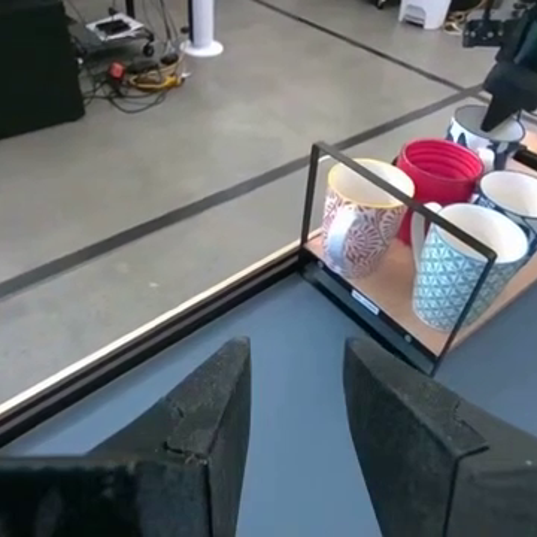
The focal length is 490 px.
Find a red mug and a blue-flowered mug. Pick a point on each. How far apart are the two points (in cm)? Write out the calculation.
Red mug: at (427, 154), depth ≈ 54.7 cm
Blue-flowered mug: at (500, 140), depth ≈ 54.0 cm
Gap across the image ≈ 8.2 cm
Depth gap = 54.7 − 54.0 = 0.7 cm
Total distance = √(gap across the image² + depth gap²) = √(8.2² + 0.7²) = 8.2 cm
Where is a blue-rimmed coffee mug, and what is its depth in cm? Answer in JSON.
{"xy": [513, 193], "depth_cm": 48.4}
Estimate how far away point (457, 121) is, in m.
0.568
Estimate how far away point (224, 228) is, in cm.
202.3
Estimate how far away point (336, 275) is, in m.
0.542
